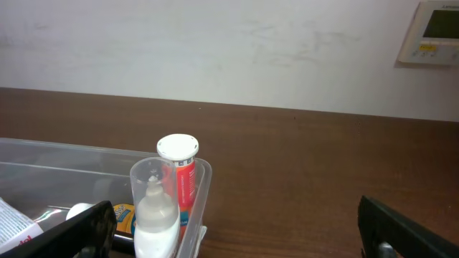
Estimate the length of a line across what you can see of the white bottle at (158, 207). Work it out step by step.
Physical span ≈ 3.1 cm
Edge pixels: (136, 209), (178, 206)
Apparent span = √((178 − 136)² + (209 − 206)²) = 42 px
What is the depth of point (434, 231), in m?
0.295
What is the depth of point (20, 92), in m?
0.642
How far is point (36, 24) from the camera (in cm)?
58.5
